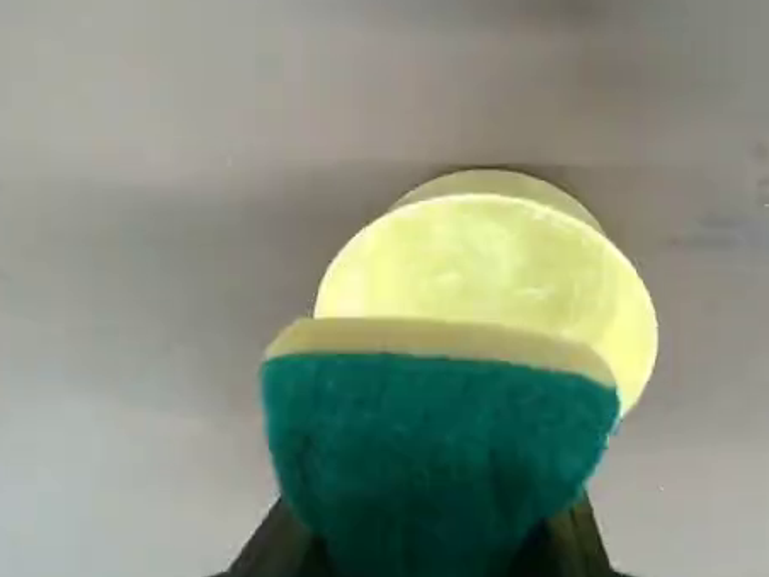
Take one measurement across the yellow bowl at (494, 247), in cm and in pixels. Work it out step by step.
Physical size ~ 9.7 cm
Edges: (364, 228), (655, 318)
Apparent size = sqrt((655 - 364)**2 + (318 - 228)**2) = 305 px
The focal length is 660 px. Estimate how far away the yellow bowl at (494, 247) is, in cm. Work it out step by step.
Distance from the camera = focal length * physical size / apparent size = 660 * 9.7 / 305 = 21.0 cm
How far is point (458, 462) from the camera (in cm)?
11.5
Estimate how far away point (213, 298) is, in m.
0.280
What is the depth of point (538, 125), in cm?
22.6
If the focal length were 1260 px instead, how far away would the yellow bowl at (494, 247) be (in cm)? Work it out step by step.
Distance from the camera = focal length * physical size / apparent size = 1260 * 9.7 / 305 = 40.1 cm
